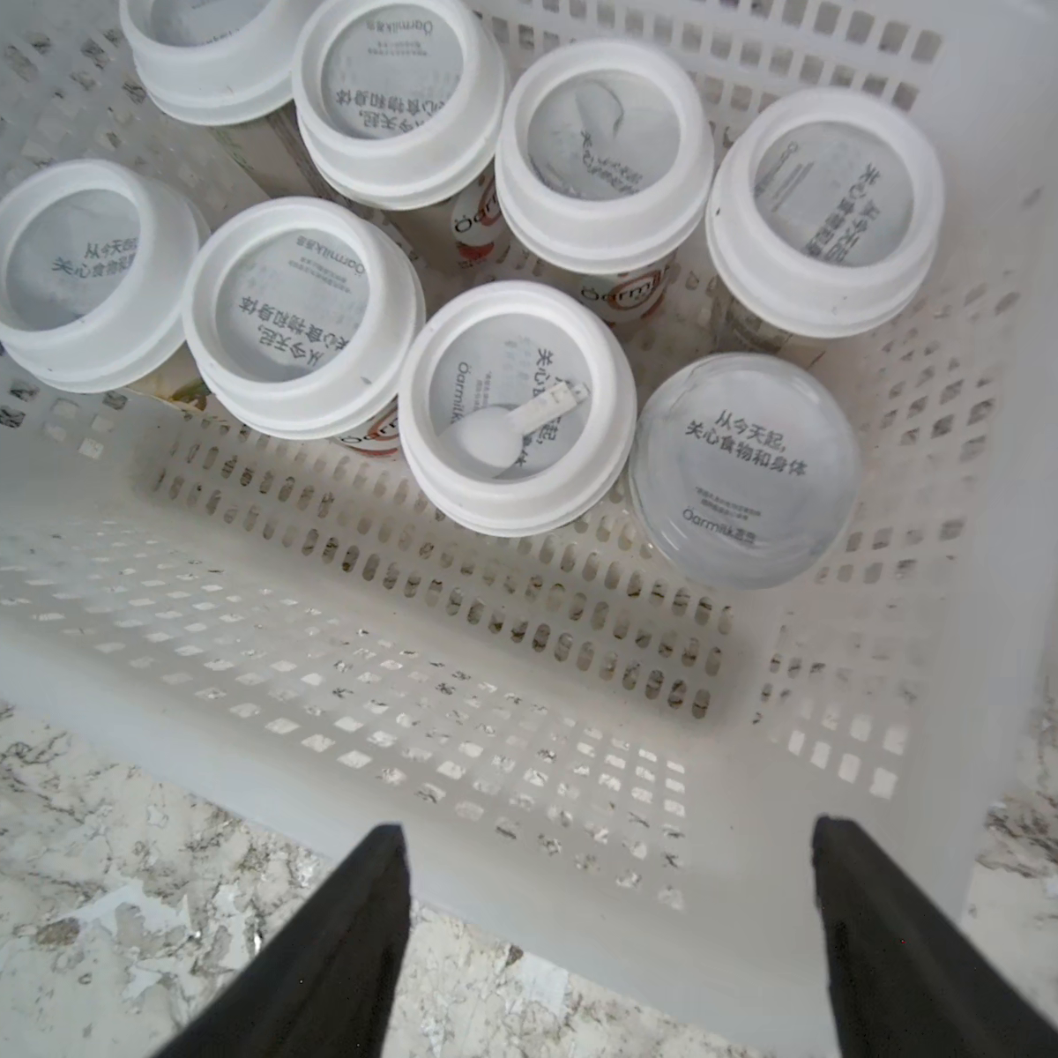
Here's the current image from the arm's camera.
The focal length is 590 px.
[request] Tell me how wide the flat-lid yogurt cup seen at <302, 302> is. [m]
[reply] 0.068 m
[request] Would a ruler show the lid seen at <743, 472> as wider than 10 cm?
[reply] no
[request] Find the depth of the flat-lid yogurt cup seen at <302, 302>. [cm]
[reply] 17.9 cm
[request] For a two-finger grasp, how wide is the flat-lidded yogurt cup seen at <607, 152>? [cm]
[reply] 6.3 cm
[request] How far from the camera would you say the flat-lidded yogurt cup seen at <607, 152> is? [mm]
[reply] 182 mm
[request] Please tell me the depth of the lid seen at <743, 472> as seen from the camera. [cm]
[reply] 18.8 cm
